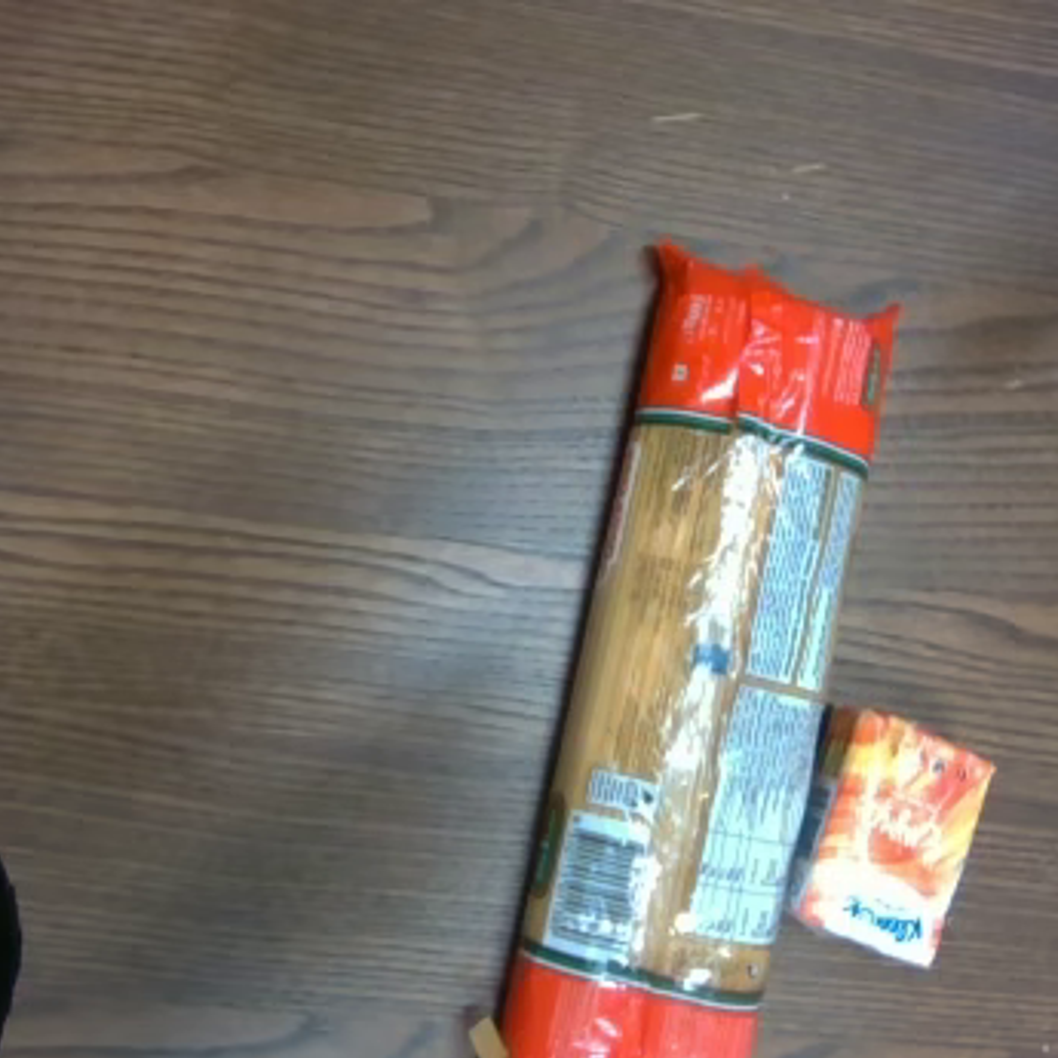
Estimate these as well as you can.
(1) Across, is the small orange packet at pixel (903, 786) bigger than 22 millimeters?
Solution: yes
